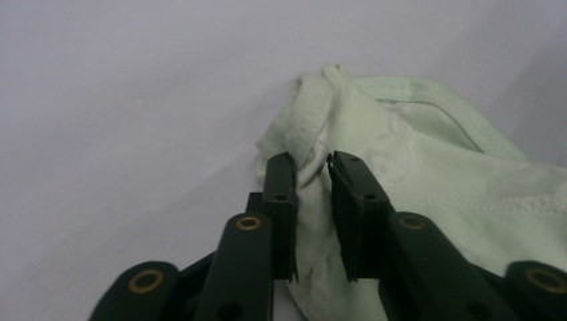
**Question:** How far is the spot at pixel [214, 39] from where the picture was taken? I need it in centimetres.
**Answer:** about 14.2 centimetres

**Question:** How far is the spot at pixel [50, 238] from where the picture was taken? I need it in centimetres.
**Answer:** about 9.8 centimetres

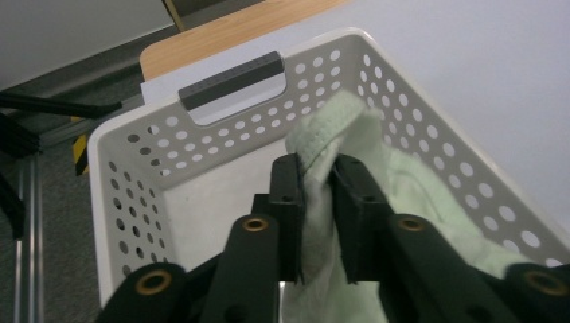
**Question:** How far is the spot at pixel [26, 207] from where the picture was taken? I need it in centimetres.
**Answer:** about 98.3 centimetres

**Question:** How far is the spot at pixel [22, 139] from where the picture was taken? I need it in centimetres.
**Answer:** about 103.1 centimetres

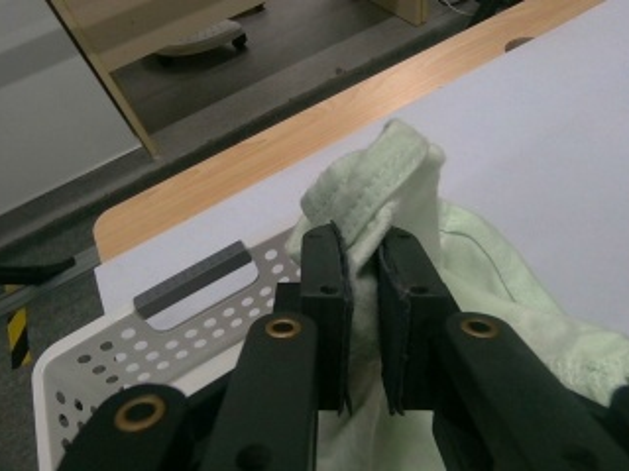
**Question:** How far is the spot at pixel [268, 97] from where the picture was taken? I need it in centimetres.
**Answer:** about 154.3 centimetres

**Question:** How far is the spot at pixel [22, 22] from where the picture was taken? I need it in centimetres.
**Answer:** about 102.9 centimetres

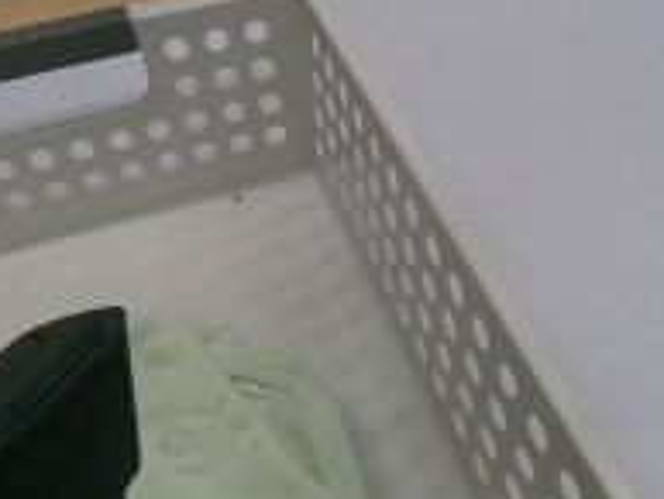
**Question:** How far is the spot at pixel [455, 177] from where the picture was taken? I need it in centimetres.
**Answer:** about 32.0 centimetres

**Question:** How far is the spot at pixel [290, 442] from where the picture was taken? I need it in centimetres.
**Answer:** about 22.9 centimetres

